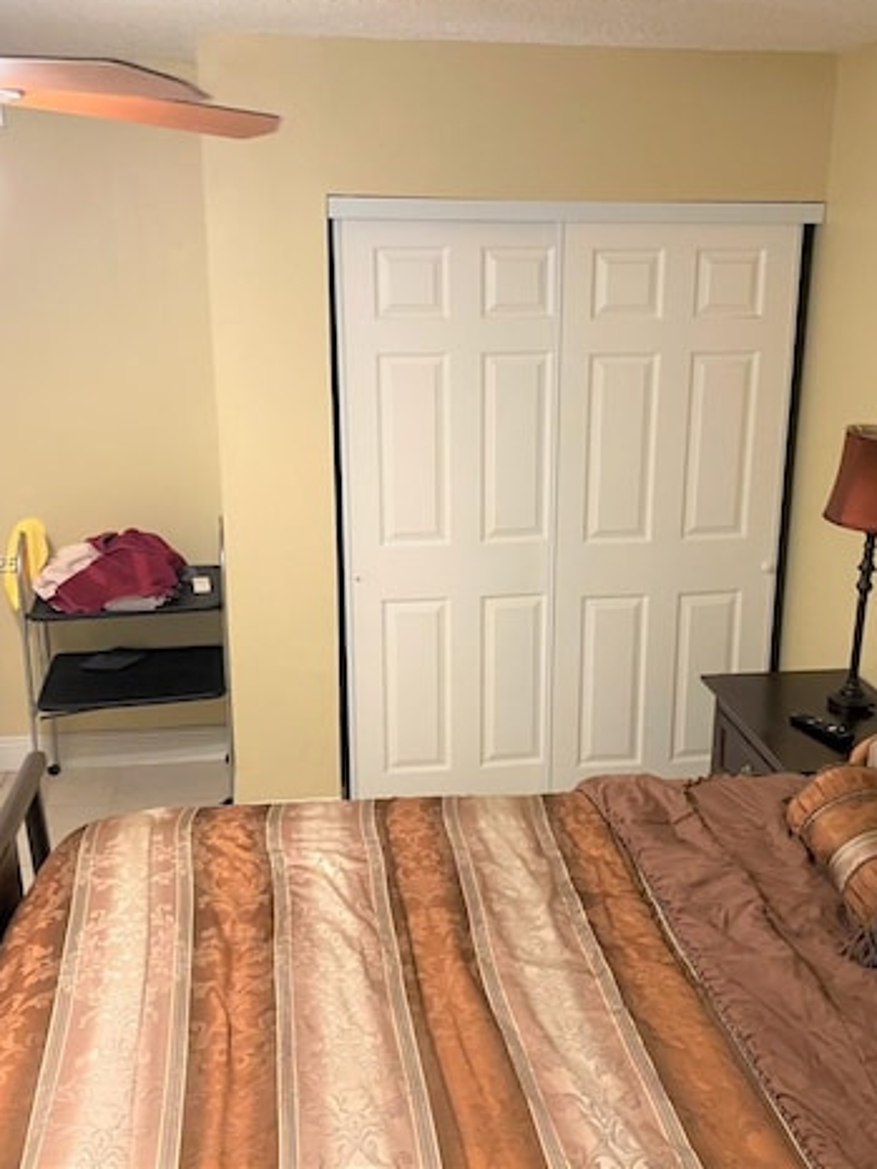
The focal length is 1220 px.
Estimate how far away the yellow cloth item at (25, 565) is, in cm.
410.2
